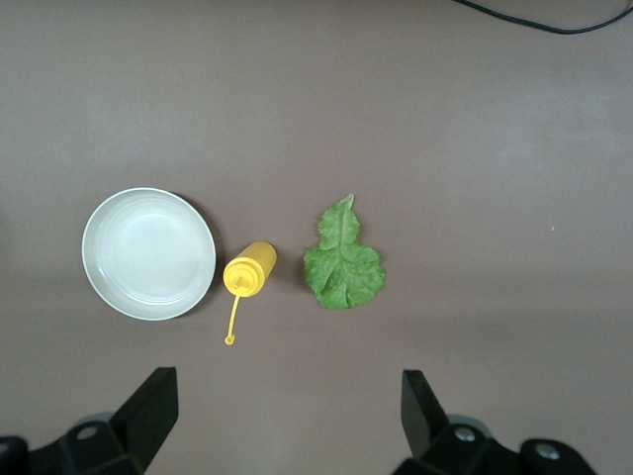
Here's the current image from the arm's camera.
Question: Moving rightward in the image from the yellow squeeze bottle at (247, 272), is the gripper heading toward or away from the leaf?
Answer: Toward.

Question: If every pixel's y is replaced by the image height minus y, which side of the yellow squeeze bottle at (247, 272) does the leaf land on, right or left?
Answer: Right.

